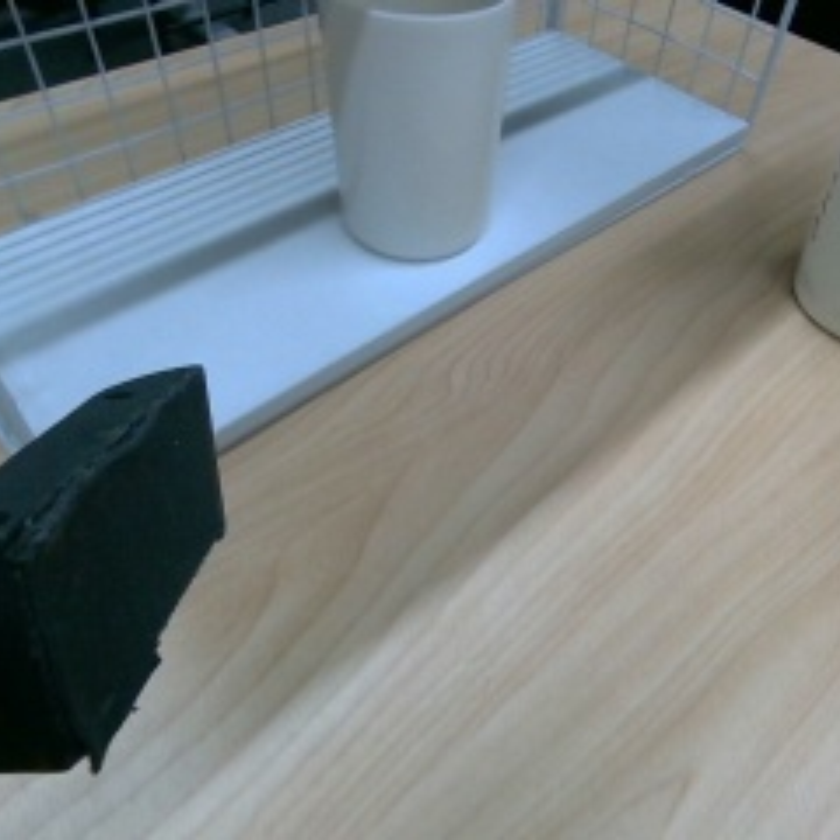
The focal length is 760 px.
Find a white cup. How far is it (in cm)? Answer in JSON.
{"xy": [414, 50], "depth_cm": 25.1}
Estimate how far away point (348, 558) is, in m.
0.248
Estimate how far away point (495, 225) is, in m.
0.346
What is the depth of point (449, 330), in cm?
32.2
